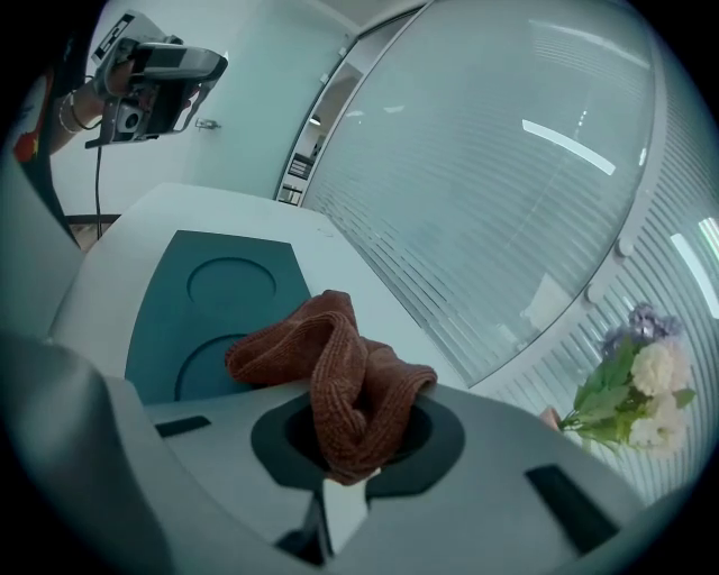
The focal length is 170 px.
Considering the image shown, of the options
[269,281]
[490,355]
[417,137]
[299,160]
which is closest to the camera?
[269,281]

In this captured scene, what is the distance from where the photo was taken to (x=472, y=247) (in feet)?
1.004

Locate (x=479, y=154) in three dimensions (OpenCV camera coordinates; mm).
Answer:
(258, -291, 272)

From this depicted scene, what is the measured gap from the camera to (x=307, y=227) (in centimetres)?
48.8

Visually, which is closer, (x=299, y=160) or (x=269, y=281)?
(x=269, y=281)

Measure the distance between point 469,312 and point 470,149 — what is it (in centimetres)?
36.8

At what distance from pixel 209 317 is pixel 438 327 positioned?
15.34 inches

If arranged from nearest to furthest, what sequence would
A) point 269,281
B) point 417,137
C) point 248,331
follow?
point 248,331 → point 269,281 → point 417,137

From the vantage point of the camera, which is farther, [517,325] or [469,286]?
[469,286]

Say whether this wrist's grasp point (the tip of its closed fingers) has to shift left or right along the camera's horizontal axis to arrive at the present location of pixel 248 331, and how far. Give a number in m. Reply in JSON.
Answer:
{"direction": "left", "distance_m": 0.080}

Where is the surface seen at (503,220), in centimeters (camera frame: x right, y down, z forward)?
(27.1, -12.5, 25.6)

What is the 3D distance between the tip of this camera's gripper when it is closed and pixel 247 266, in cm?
14.8

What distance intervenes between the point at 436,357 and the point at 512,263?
23.5cm

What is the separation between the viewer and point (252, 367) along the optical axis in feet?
0.303

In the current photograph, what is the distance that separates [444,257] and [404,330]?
18.2 centimetres

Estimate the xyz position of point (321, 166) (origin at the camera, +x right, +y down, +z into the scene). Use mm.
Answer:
(-208, -621, 760)

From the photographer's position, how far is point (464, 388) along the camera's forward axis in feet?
0.905

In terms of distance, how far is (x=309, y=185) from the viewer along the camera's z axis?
2.747 ft

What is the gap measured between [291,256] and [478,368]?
39.2 cm

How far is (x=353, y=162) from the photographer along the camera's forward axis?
58.2 cm

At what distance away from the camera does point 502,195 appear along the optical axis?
25.1 cm

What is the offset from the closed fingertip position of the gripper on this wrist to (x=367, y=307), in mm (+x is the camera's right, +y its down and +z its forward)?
(19, -12, 223)

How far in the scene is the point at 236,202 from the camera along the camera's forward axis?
391 mm

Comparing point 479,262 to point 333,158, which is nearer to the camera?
point 479,262

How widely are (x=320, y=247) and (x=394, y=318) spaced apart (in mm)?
256

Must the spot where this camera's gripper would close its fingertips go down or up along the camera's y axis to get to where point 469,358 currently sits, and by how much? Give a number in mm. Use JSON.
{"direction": "down", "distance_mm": 97}

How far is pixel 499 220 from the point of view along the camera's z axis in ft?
0.860
